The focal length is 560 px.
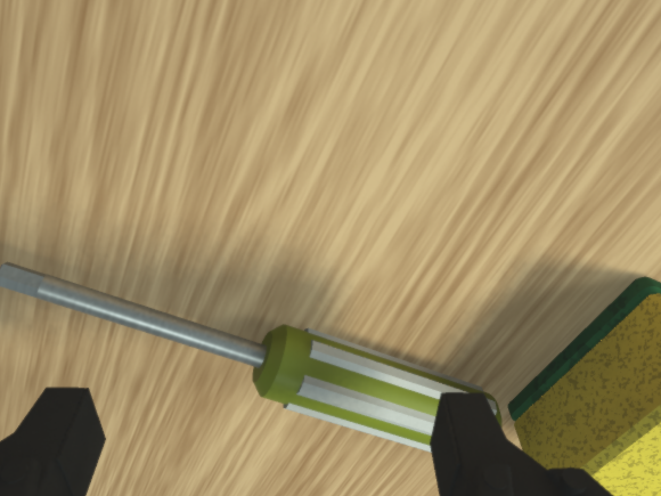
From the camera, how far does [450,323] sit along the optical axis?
160mm

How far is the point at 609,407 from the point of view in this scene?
0.471 feet

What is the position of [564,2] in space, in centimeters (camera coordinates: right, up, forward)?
(4.6, 4.8, 11.1)

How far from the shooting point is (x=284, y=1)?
109 millimetres

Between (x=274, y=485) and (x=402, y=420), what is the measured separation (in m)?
0.079

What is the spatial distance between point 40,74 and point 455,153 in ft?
0.304

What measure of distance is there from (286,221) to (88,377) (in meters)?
0.085

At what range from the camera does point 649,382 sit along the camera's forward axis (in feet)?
0.446

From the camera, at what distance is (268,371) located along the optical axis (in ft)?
0.470

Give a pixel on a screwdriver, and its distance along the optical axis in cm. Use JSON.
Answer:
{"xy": [284, 363], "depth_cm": 14.2}

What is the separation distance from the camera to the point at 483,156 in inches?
5.11

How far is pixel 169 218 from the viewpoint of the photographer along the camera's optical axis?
138 millimetres

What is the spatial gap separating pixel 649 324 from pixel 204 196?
0.115m

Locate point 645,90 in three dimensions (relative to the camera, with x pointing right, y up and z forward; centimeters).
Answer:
(6.8, 3.4, 12.2)

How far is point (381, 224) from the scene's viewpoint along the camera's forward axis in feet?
0.459
